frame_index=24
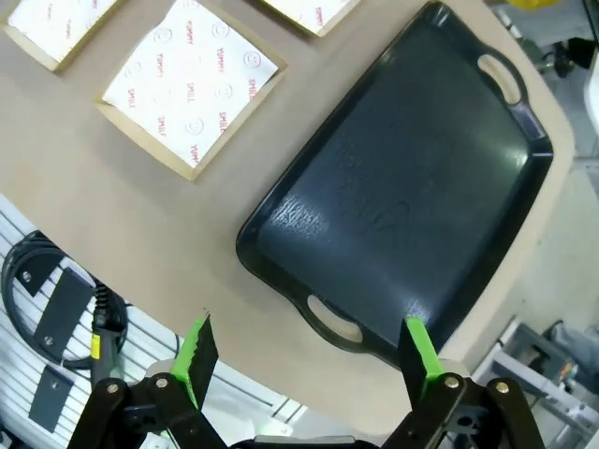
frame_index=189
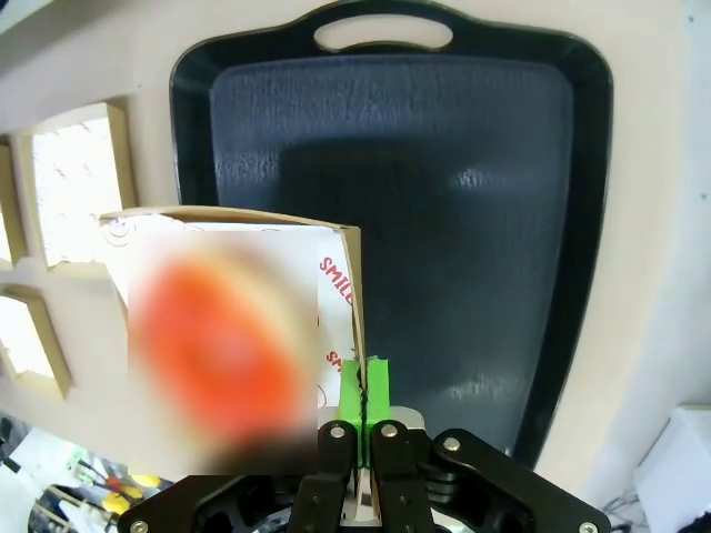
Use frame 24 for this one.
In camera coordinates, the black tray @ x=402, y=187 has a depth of 364 millimetres.
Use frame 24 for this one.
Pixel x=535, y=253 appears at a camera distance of 1627 millimetres.
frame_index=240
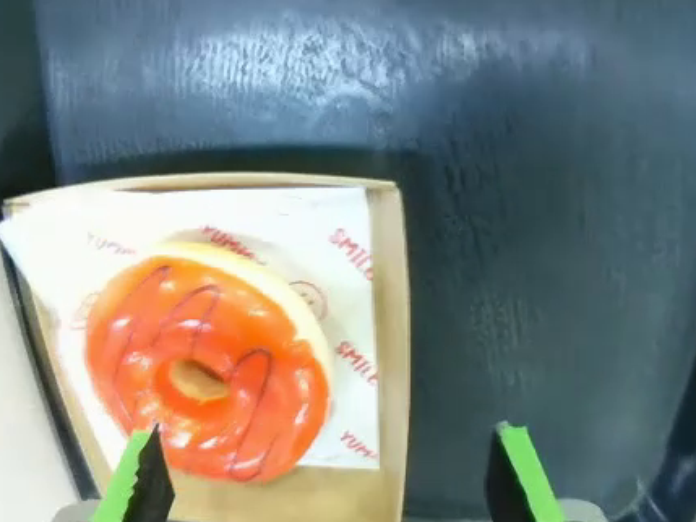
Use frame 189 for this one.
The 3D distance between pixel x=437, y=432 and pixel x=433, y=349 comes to 91 millimetres.
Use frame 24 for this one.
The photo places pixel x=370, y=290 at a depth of 374 millimetres.
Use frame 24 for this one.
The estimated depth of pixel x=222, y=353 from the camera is 353 millimetres.
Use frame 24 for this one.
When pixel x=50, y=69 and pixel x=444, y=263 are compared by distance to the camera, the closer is pixel x=50, y=69.
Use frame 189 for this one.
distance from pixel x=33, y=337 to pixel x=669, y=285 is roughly 1437 millimetres
